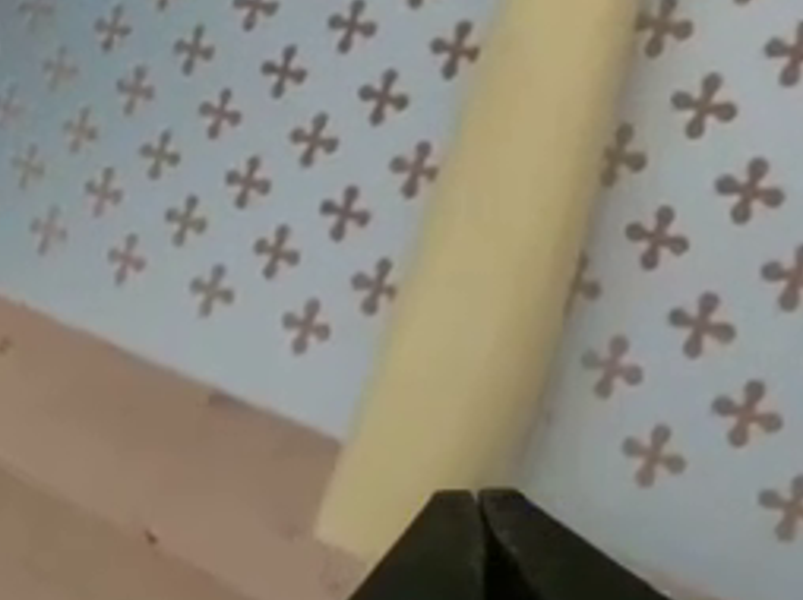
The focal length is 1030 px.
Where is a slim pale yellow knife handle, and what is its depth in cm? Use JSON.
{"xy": [510, 194], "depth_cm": 11.6}
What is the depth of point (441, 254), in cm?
11.9
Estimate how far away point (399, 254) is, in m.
0.134
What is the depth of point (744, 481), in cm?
11.5
